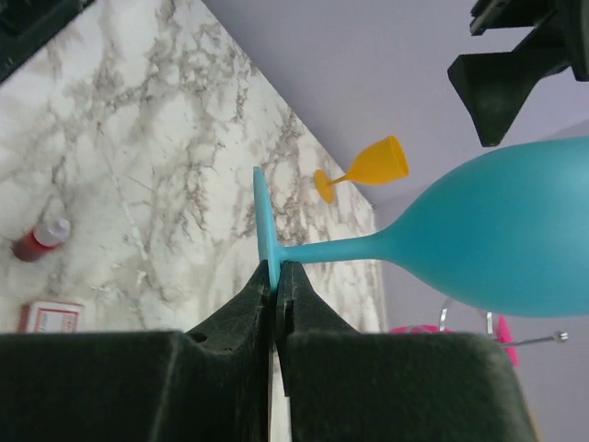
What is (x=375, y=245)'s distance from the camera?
0.498 ft

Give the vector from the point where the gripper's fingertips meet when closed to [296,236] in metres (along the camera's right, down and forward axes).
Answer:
(0.008, 0.004, 0.453)

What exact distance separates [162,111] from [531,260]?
16.75 inches

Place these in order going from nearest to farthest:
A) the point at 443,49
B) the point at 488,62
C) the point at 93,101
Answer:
the point at 488,62 < the point at 93,101 < the point at 443,49

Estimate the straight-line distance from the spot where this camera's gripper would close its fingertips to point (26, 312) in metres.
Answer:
0.22

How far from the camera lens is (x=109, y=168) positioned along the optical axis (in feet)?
1.17

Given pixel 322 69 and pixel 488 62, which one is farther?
pixel 322 69

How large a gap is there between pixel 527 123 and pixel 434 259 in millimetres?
811

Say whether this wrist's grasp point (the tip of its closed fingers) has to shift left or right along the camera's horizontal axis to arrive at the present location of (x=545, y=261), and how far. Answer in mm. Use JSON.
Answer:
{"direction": "right", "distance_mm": 97}

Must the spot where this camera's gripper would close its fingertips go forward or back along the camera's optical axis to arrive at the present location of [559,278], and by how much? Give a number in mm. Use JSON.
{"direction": "back", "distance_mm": 19}

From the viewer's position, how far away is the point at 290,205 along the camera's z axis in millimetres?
616

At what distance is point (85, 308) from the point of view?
0.29m

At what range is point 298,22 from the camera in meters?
0.65

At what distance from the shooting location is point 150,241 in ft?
1.21

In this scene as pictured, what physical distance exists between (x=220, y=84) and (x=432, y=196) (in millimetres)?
491

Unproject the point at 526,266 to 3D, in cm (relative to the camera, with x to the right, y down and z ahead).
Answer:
(8.5, 1.6, 13.2)

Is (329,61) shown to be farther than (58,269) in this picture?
Yes

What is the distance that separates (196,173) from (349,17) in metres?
0.42

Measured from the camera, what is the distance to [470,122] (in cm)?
78.8

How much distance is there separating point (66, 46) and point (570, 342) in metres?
0.80

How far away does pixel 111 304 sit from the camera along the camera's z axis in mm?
314

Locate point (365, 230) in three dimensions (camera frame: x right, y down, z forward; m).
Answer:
(0.166, 0.019, 0.864)

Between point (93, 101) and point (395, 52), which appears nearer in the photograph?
point (93, 101)

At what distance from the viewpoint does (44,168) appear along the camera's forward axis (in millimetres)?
305

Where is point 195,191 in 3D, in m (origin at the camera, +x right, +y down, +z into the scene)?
(-0.123, -0.039, 0.443)

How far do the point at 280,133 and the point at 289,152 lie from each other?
39mm

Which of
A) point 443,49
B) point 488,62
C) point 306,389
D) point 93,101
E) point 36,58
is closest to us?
point 306,389
